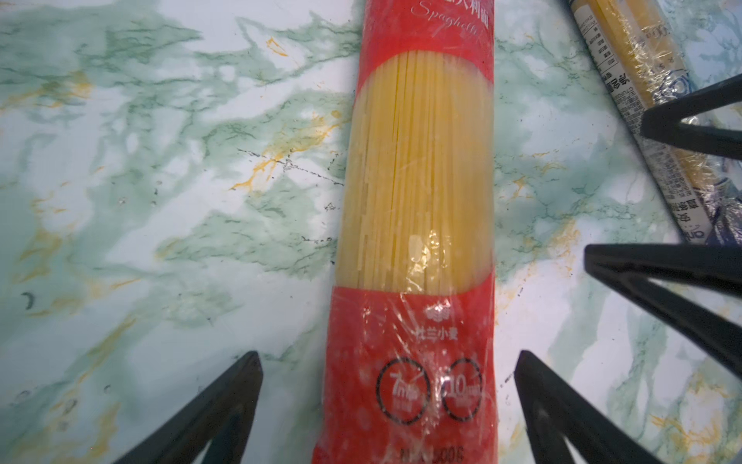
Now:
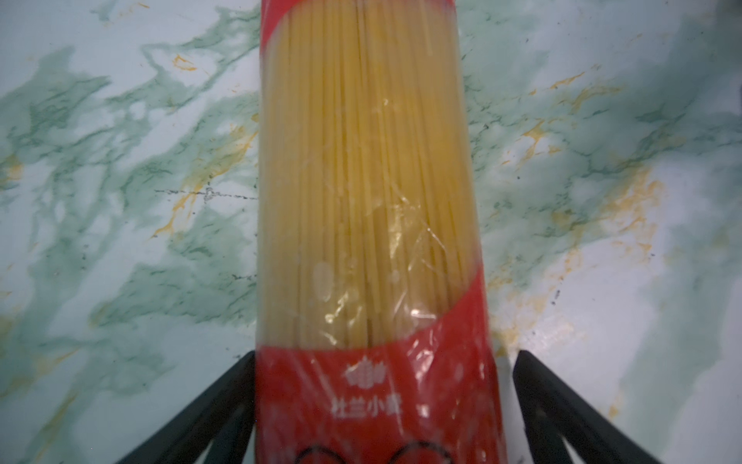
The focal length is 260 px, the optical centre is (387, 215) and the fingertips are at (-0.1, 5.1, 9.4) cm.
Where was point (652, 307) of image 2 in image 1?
[568, 306]
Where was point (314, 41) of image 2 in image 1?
[416, 82]
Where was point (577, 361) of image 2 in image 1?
[528, 334]
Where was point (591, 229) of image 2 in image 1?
[543, 252]
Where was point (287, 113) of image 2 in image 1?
[391, 126]
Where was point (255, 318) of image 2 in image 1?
[319, 274]
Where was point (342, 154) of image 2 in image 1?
[432, 167]
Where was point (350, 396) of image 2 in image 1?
[427, 326]
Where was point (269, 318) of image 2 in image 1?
[364, 269]
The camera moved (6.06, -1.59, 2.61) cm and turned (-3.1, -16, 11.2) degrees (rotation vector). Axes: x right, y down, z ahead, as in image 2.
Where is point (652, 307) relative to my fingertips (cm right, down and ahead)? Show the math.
Match in image 1: (568, 306)
Lens distortion: small
Corrected for the turn = (568, 306) rotated by (3.1, 16, -11.2) degrees = (721, 260)
Parallax in x = 721 - 652 = 69 px
Pixels from centre = 721 - 387 = 334 px
Depth = (focal length * move right - pixels from centre * move ahead) / parallax = (260 * 6.06 - 334 * 2.61) / 69 = (1575.6 - 871.74) / 69 = 703.86 / 69 = 10.2 cm
Right of the camera = (x - centre x) * depth / focal length = (652 - 387) * 10.2 / 260 = 10.4 cm
Down from the camera = (y - centre y) * depth / focal length = (307 - 215) * 10.2 / 260 = 3.6 cm
Offset = (right, down, depth) - fingertips = (10.4, 3.6, 10.2) - (-0.1, 5.1, 9.4) = (10.5, -1.5, 0.8) cm
Between the fingers? no
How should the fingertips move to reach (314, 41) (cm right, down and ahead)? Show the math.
Match in image 1: (416, 82)
Lens distortion: small
Corrected for the turn = (416, 82) rotated by (3.1, 16, -11.2) degrees = (464, 44)
Parallax in x = 464 - 314 = 150 px
Pixels from centre = 464 - 387 = 77 px
Depth = (focal length * move right - pixels from centre * move ahead) / parallax = (260 * 6.06 - 77 * 2.61) / 150 = (1575.6 - 200.97) / 150 = 1374.63 / 150 = 9.2 cm
Right of the camera ~ -2.6 cm
Down from the camera ~ -5.8 cm
Offset = (right, down, depth) - fingertips = (-2.6, -5.8, 9.2) - (-0.1, 5.1, 9.4) = (-2.5, -10.9, -0.2) cm
Between the fingers? no
